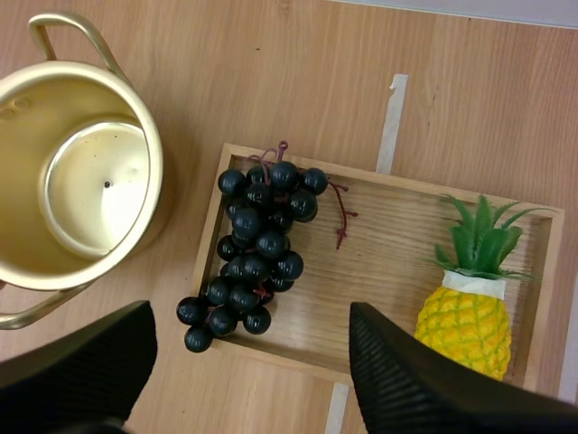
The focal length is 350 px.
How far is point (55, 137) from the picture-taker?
1.003ft

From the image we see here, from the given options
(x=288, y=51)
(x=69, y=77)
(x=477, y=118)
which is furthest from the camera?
(x=288, y=51)

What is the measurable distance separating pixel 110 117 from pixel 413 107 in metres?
0.263

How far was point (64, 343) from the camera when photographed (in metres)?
0.080

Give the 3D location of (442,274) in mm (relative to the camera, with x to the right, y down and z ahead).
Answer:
(117, 42, 271)

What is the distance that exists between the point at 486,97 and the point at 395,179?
0.110 m

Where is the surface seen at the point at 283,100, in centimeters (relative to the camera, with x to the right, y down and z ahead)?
(-0.7, -10.5, 30.8)

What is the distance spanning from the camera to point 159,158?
0.239 metres

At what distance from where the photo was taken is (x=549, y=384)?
0.859 ft

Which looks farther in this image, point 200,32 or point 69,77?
point 200,32

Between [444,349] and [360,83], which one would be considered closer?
[444,349]

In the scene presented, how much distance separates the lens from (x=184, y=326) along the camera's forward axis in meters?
0.300

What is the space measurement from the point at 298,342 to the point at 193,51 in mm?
275

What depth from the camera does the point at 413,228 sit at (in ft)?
0.908

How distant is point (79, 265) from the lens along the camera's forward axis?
28.3 cm

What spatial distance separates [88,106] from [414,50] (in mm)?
280

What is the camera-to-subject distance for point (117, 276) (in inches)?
12.24

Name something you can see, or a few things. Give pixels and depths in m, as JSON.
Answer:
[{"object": "wooden tray", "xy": [387, 271], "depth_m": 0.277}, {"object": "gold pot", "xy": [77, 171], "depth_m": 0.317}, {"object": "toy pineapple", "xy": [470, 299], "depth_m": 0.221}]
